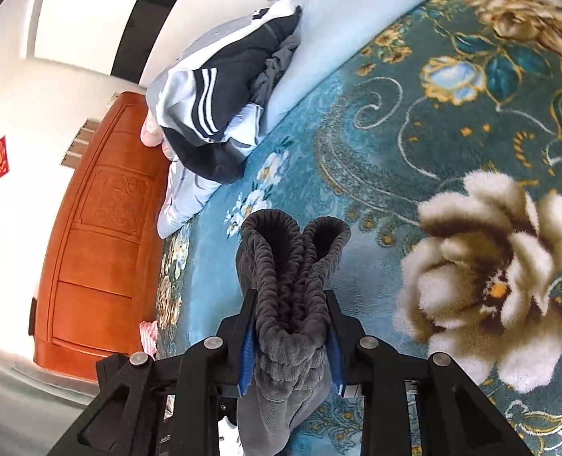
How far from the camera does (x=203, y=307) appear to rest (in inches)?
19.05

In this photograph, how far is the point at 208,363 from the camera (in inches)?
2.50

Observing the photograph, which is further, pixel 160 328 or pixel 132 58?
pixel 132 58

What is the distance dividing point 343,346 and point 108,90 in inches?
86.79

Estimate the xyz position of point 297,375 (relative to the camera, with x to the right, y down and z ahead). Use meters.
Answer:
(0.007, 0.064, 0.093)

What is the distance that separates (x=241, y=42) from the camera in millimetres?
340

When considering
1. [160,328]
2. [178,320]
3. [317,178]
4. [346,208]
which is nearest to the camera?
[346,208]

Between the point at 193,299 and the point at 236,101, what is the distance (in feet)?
1.525

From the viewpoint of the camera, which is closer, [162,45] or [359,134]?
[359,134]

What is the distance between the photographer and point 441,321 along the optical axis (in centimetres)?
11.5

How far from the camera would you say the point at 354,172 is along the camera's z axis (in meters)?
0.214

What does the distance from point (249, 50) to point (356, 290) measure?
0.418 metres

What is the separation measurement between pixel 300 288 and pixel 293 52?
0.418m

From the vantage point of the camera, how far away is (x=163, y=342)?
0.768 metres

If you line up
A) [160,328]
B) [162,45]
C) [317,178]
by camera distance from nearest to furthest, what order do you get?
[317,178]
[160,328]
[162,45]

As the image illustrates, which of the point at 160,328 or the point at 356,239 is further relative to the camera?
the point at 160,328

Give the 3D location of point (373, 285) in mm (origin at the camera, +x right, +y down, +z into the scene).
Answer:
(68, 42, 166)

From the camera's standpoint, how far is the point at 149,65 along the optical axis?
1393 millimetres

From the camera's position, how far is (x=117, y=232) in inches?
38.66

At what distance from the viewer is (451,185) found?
130 mm

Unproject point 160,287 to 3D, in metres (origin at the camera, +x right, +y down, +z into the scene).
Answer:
(-0.555, 0.271, 1.005)

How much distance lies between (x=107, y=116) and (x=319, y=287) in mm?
1744

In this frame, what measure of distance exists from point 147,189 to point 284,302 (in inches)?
50.46
